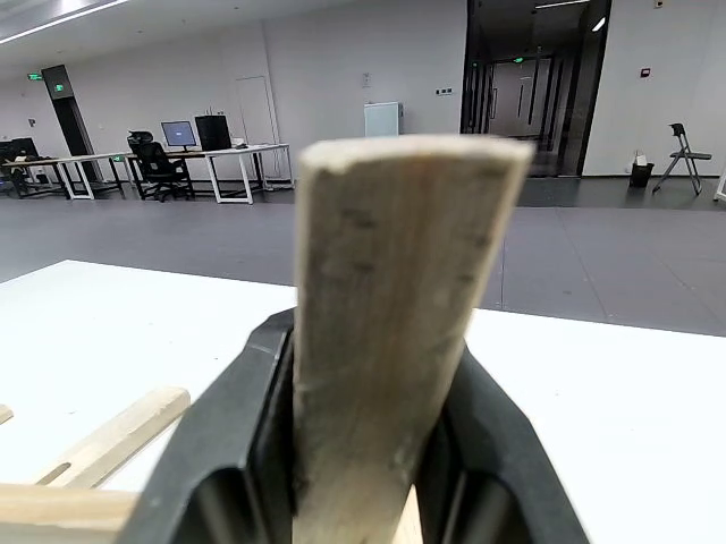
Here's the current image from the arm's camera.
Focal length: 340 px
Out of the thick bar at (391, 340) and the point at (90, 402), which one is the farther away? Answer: The point at (90, 402).
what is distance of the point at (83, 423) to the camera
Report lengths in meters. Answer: 0.292 m.
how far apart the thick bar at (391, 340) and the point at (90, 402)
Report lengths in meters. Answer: 0.374 m.
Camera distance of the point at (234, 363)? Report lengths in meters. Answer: 0.065 m.
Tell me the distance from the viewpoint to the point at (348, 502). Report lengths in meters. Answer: 0.070 m.
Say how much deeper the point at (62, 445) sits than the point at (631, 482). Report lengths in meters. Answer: 0.058 m.
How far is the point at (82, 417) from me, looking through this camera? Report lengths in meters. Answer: 0.297 m.
